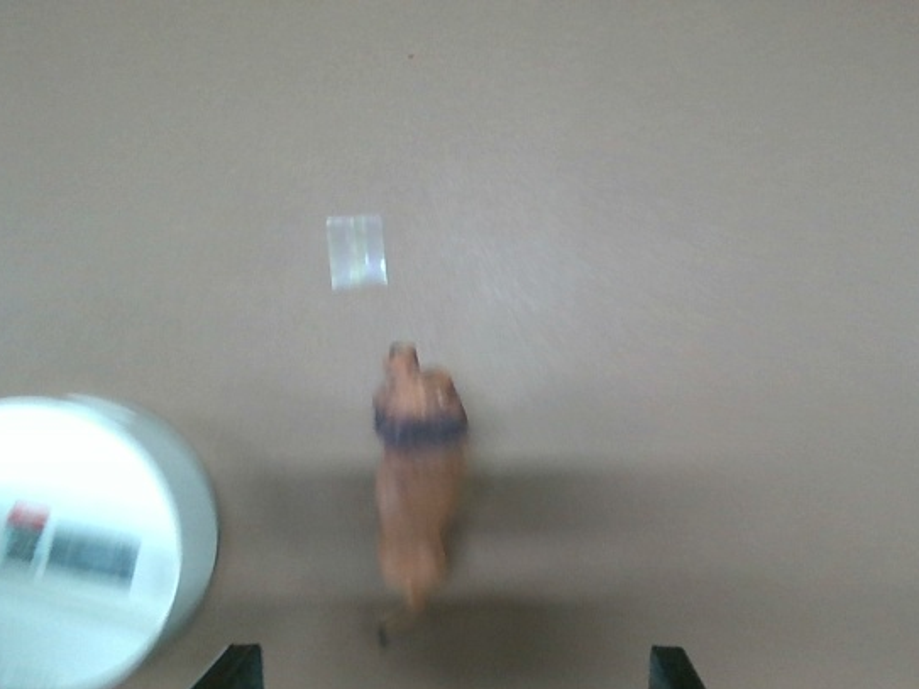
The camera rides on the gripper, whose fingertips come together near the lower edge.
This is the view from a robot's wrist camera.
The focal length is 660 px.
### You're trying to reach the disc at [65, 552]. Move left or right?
Left.

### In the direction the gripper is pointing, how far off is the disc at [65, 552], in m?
About 0.095m.

